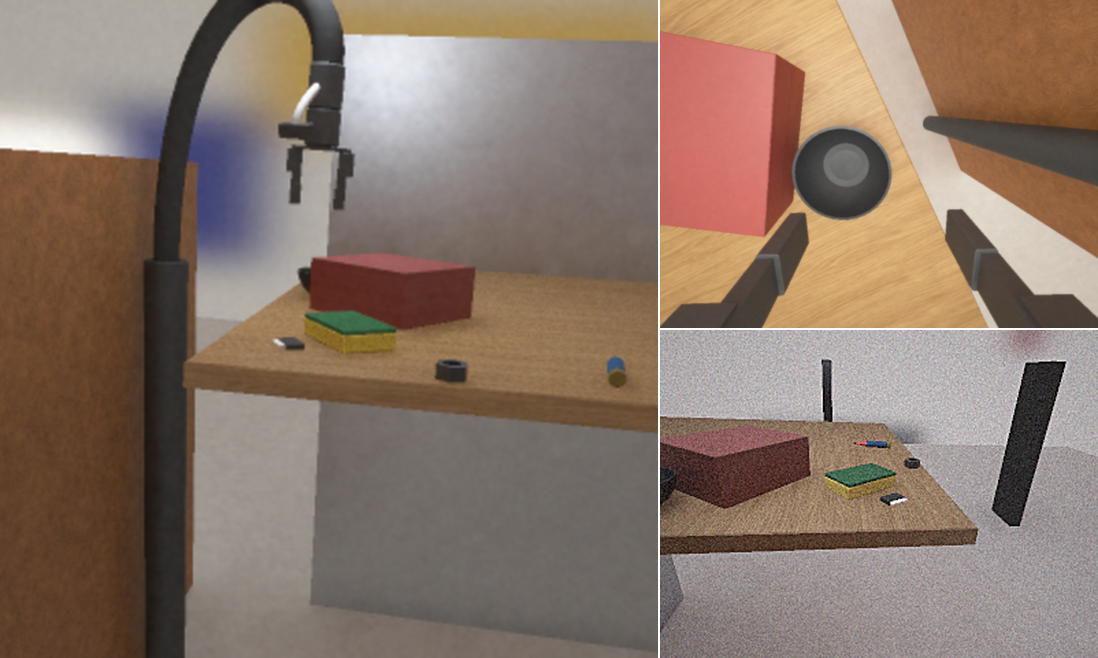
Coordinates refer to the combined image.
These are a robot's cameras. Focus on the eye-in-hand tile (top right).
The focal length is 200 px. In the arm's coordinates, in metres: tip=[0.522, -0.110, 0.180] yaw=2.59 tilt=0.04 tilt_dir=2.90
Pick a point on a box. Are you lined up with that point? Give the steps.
Box: pixel (717, 133)
Spot straight below the gripper: (871, 163)
Gap right in the picture: about -0.132 m
Gap up in the picture: about 0.051 m
Picture right, in the arm's axes = (cos(yaw), sin(yaw)) = (cos(2.59), sin(2.59)) = (-0.852, 0.524)
Picture up, in the arm's axes = (-sin(yaw), cos(yaw)) = (-0.524, -0.852)
Move = gap right * picture right + gap up * picture up = -0.132 * (-0.852, 0.524) + 0.051 * (-0.524, -0.852) = (0.086, -0.113) m
Goal = tip + move = (0.522, -0.110) + (0.086, -0.113) = (0.608, -0.223) m
Distance to move = sqrt(0.086^2 + (-0.113)^2) = 0.142 m
Lined up (within 0.02 m)? 0.142 >= 0.02, so no
